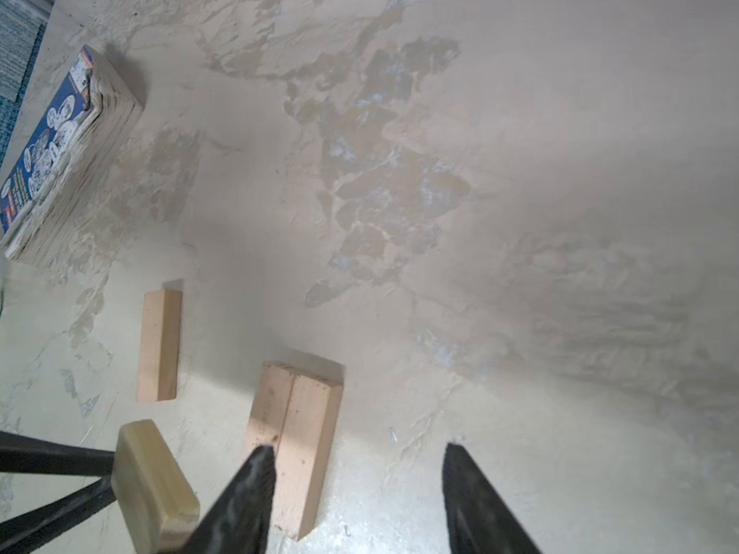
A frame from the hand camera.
When the small end-grain block seen at (309, 426) is moved to the pale wood block seen at (160, 315), does it go right or left in the photo?
Left
For moving the small end-grain block seen at (309, 426) to the pale wood block seen at (160, 315), state the direction in the image: up or down.
Up
